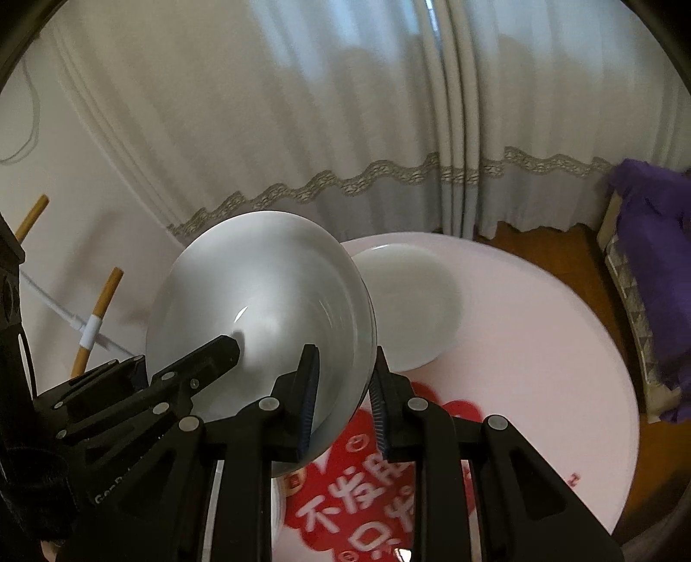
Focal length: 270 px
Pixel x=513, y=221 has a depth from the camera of 0.947 m.
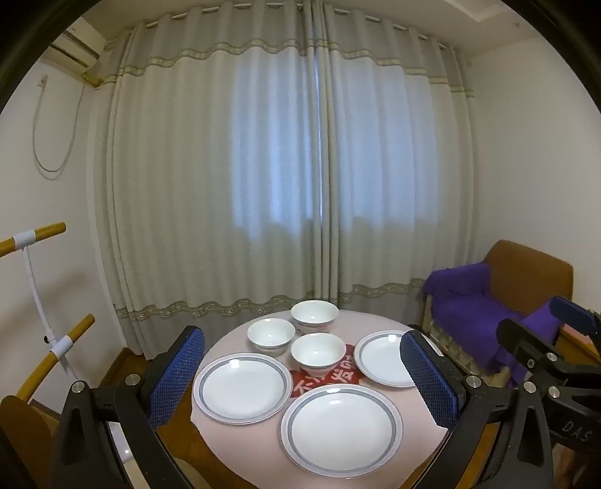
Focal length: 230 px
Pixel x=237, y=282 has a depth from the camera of 1.334 m.
